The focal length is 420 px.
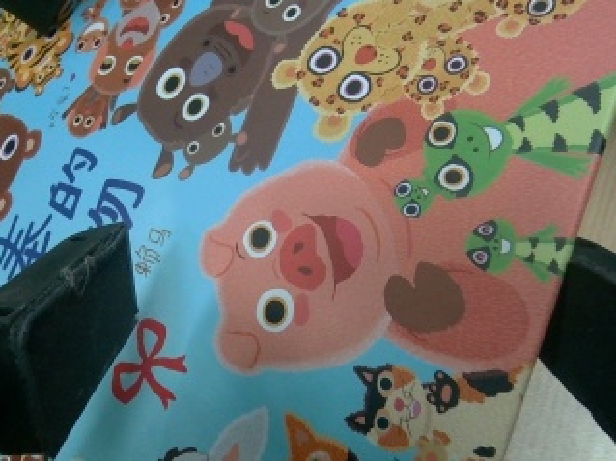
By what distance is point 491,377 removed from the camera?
0.070 m

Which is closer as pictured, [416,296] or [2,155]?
[416,296]

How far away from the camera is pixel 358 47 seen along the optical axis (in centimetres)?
9.9

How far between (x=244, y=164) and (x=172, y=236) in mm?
26

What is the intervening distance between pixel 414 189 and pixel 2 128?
0.176 metres

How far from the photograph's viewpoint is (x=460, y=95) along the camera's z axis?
8.6 cm

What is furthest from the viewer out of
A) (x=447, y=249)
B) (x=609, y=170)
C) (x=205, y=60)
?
(x=609, y=170)

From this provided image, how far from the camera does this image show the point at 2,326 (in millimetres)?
55

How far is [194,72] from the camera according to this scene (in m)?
0.124

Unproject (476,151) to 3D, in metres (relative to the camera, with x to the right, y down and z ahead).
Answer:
(0.032, -0.015, 0.082)

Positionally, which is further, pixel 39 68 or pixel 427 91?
pixel 39 68

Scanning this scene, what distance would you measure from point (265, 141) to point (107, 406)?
0.241ft

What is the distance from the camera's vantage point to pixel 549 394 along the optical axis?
14.4cm

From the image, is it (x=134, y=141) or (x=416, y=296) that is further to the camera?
(x=134, y=141)

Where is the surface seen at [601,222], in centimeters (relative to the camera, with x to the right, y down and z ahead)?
(11.8, -0.3, 17.5)

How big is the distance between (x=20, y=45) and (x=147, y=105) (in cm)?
10.6

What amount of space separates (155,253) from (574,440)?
13.8cm

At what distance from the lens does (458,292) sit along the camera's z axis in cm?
7.5

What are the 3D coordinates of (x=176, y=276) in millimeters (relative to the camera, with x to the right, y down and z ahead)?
(-32, 11, 100)

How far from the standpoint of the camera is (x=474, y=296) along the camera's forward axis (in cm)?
7.5

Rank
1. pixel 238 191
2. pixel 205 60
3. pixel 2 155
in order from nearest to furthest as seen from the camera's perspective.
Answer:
pixel 238 191 < pixel 205 60 < pixel 2 155

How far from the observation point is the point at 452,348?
0.074 meters

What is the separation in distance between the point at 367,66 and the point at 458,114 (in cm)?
2.4
